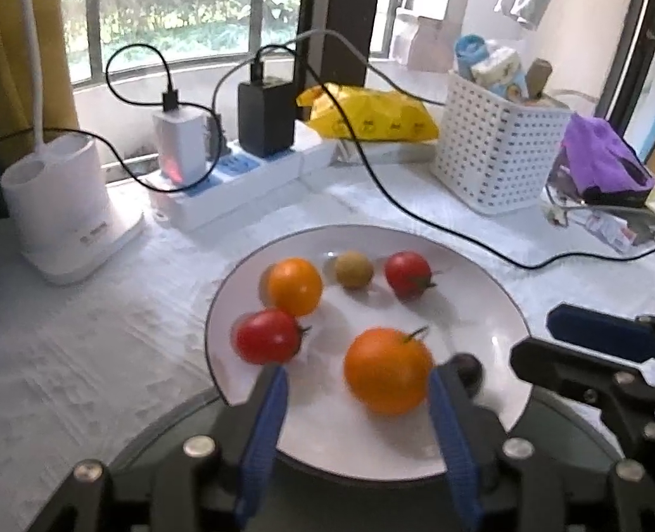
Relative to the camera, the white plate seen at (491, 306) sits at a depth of 22.5 cm.
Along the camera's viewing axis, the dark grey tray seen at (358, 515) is 14.7 cm out.
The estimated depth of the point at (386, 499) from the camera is 15.4 cm.
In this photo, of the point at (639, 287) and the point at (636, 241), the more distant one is the point at (636, 241).
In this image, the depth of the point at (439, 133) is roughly 36.4 cm.
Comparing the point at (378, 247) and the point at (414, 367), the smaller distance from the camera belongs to the point at (414, 367).
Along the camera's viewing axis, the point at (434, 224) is 29.2 cm out.
